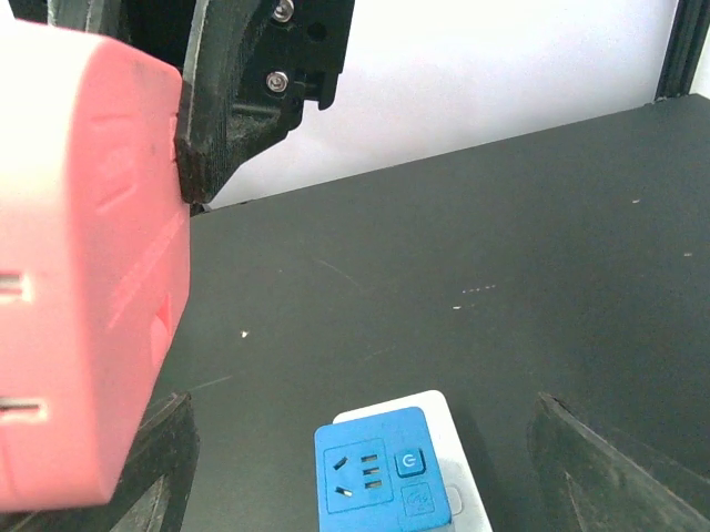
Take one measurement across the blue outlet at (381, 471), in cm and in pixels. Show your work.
Real span ≈ 5.8 cm
Edges: (317, 477), (438, 467)
Apparent span = √((438 − 317)² + (477 − 467)²) = 121 px
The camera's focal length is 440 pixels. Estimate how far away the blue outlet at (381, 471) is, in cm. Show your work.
Distance = focal length × real span ÷ apparent span = 440 × 5.8 ÷ 121 = 21.1 cm
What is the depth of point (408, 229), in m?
0.486
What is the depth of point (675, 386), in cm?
29.2
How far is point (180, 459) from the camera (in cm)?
8.7
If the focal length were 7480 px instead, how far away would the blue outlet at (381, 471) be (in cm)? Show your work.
Distance = focal length × real span ÷ apparent span = 7480 × 5.8 ÷ 121 = 358.5 cm
